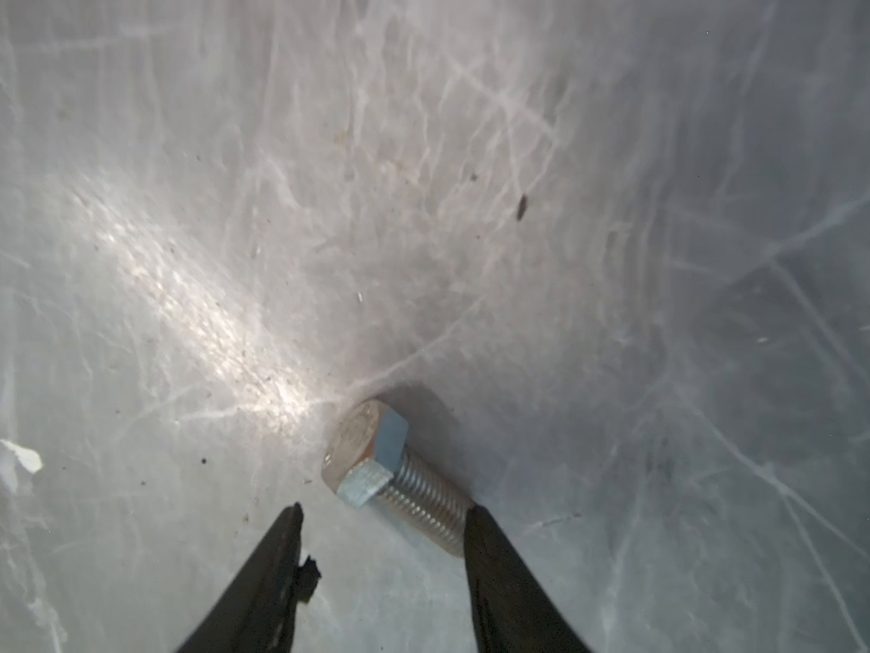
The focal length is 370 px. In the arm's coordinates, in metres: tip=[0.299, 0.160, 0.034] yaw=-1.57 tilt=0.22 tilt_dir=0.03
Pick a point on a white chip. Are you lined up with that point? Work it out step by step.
White chip: pixel (24, 455)
Going straight down, the gripper lands at: (380, 514)
Gap right in the picture ≈ -0.112 m
Gap up in the picture ≈ 0.005 m
Picture right, in the arm's axes = (cos(yaw), sin(yaw)) = (cos(-1.57), sin(-1.57)) = (0.001, -1.000)
Picture up, in the arm's axes = (-sin(yaw), cos(yaw)) = (1.000, 0.001)
Move = gap right × picture right + gap up × picture up = -0.112 × (0.001, -1.000) + 0.005 × (1.000, 0.001) = (0.005, 0.112) m
New position = tip + move = (0.299, 0.160) + (0.005, 0.112) = (0.304, 0.272) m
Length of the move = √(0.005² + 0.112²) = 0.112 m
Lined up (within 0.02 m)? 0.112 ≥ 0.02, so no
